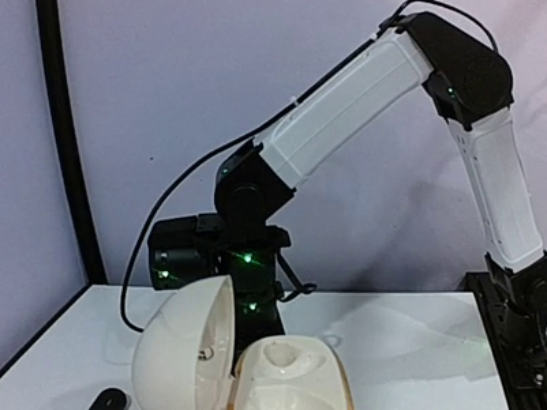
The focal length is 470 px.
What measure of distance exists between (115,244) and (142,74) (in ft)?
1.134

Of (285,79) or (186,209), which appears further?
(186,209)

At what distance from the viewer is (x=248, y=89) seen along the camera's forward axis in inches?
29.56

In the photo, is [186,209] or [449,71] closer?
[449,71]

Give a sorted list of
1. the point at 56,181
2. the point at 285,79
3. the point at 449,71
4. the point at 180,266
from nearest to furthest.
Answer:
the point at 449,71 < the point at 180,266 < the point at 285,79 < the point at 56,181

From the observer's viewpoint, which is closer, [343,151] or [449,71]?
[449,71]

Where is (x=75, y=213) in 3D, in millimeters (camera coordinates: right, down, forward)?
(-392, 14, 873)

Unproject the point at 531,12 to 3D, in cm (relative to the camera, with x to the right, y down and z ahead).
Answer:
(40.6, -30.8, 62.2)

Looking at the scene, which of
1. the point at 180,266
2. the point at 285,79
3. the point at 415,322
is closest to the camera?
the point at 180,266

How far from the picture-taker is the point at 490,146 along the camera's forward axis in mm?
433

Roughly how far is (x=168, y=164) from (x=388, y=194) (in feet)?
1.269

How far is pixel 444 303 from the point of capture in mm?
704

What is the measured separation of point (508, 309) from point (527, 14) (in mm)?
456

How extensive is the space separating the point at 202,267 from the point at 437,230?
48.0 cm

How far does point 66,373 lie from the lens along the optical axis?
2.006 feet

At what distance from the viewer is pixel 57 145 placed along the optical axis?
82.7cm

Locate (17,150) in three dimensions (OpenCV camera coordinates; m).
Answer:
(-0.436, -0.097, 0.714)

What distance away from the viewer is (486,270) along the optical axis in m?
0.783

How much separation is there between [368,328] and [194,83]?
0.484 m

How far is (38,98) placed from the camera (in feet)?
2.505

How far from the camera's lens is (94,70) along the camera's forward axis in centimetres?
78.4

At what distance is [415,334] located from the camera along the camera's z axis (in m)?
0.637

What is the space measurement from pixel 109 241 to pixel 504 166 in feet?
2.423
